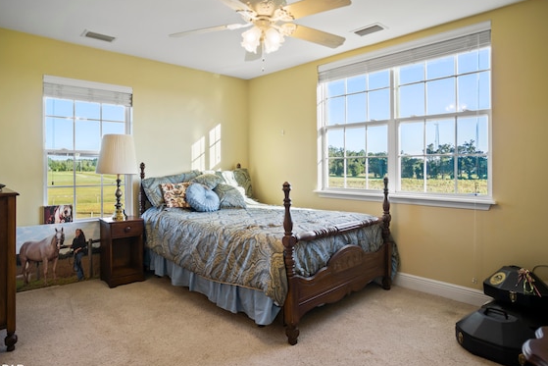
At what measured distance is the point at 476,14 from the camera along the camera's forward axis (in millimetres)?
2953

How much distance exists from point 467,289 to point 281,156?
2553 mm

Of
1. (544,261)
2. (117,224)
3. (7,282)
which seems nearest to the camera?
(7,282)

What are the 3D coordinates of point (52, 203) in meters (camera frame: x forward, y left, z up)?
(3.52, 2.28, -0.21)

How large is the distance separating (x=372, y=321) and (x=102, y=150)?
295cm

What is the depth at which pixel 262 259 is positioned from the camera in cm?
243

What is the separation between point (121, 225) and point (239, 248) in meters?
1.56

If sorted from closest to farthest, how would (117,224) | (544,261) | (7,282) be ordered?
(7,282)
(544,261)
(117,224)

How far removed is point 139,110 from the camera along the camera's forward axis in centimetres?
402

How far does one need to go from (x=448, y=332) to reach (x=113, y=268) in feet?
10.2

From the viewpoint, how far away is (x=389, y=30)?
327 centimetres

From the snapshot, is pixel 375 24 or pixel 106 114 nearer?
pixel 375 24

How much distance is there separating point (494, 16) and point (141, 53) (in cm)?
346

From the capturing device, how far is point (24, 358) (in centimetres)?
211

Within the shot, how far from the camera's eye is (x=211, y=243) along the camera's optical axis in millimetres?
2862

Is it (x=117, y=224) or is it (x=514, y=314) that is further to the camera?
(x=117, y=224)

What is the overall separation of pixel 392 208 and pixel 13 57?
3962mm

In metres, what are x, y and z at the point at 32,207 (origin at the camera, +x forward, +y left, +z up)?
(3.37, 2.38, -0.24)

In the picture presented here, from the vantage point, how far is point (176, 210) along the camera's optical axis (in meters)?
3.71

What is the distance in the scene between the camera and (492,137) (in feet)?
9.62

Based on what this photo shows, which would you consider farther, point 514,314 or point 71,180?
point 71,180

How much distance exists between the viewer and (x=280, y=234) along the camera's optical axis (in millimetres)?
2500

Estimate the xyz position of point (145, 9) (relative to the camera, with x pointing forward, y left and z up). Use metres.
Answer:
(2.78, 1.05, 1.41)
